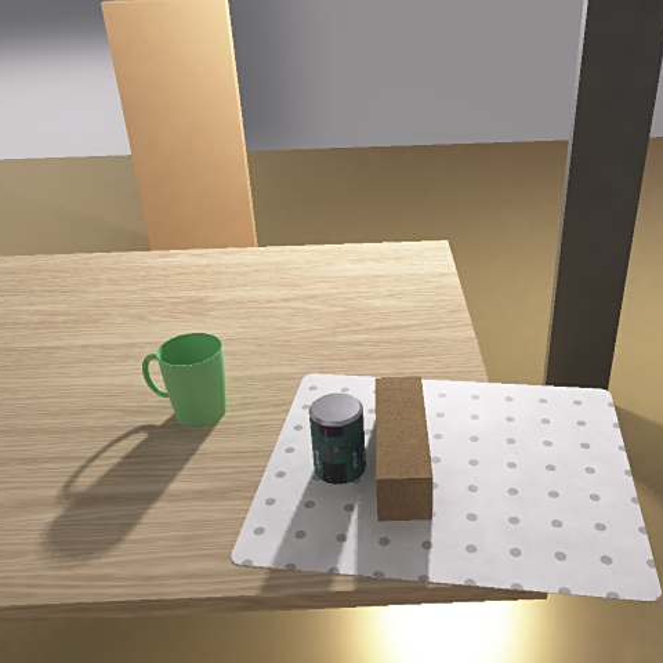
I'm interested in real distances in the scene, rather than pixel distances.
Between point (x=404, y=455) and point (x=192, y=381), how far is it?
35 cm

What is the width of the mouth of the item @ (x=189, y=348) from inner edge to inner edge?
10 cm

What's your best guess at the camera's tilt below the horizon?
30°

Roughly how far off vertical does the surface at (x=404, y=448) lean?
90°

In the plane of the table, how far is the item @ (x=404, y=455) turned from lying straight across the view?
87°

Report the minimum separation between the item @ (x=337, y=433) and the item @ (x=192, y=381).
19 cm

